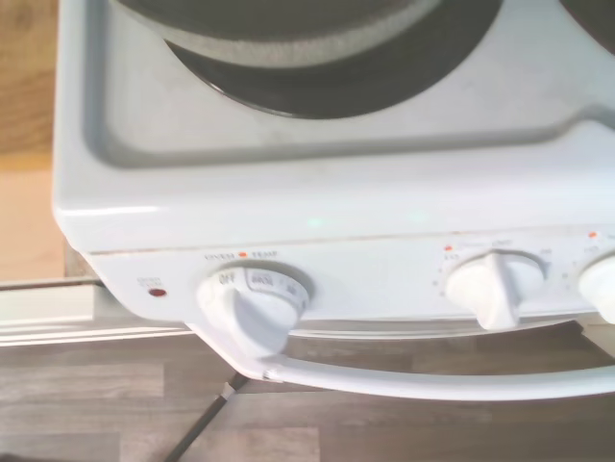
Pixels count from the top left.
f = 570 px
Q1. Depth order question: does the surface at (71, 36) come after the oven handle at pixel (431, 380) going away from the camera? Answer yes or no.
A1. No

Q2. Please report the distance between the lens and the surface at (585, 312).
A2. Looks like 36.2 cm.

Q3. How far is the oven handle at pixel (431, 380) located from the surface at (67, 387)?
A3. Close to 103.2 cm.

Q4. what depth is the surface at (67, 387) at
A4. 121.0 cm, roughly.

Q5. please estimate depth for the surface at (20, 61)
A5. I'd say 31.8 cm.

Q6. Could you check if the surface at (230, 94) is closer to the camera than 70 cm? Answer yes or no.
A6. Yes

